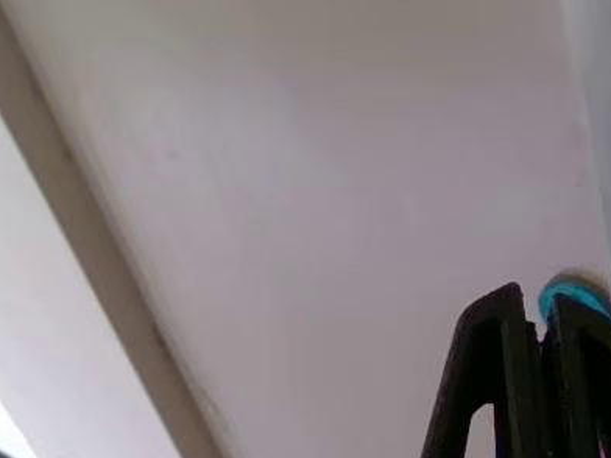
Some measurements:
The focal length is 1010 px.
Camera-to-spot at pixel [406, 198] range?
about 23.3 inches
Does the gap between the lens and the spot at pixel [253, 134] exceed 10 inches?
yes
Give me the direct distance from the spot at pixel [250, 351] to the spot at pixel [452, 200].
about 12.7 inches
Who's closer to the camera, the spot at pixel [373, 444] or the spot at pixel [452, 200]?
the spot at pixel [452, 200]
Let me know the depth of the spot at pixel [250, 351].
about 32.9 inches
